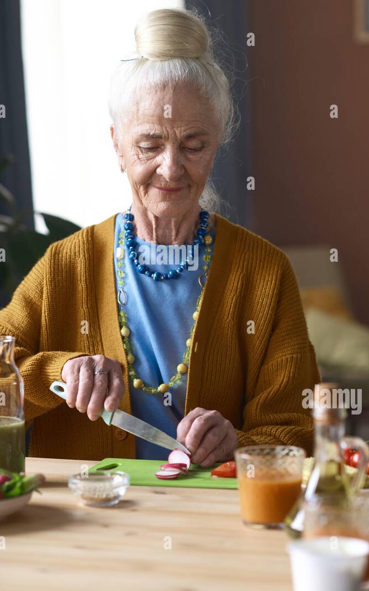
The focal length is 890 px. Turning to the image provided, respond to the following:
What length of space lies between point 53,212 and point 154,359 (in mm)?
2369

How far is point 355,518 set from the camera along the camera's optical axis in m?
0.96

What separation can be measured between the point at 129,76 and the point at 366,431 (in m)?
3.49

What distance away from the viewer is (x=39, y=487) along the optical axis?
1347 millimetres

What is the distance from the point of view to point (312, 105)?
214 inches

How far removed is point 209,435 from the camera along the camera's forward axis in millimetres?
1515

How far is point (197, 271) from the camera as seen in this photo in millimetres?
1922

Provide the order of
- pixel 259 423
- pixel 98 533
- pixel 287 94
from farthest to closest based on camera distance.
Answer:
pixel 287 94, pixel 259 423, pixel 98 533

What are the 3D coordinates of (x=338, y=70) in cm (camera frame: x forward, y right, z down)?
(539, 94, -137)

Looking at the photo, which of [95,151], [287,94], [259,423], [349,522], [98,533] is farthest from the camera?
[287,94]

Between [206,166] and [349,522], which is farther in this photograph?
[206,166]

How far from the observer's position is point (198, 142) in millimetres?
1813

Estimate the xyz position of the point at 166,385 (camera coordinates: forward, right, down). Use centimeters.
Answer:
(179, -4, 18)

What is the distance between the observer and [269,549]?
1.09 meters

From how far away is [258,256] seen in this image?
75.5 inches

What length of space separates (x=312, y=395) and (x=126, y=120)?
0.69 meters

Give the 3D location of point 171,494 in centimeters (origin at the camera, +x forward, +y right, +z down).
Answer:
(134, -2, 30)

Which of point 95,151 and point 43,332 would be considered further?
point 95,151

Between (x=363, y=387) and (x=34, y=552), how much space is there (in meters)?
3.44

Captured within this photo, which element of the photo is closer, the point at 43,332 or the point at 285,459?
the point at 285,459

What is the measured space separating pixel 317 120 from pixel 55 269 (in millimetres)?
3849

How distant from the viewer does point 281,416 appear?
5.66 ft

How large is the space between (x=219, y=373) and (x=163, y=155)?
463 mm
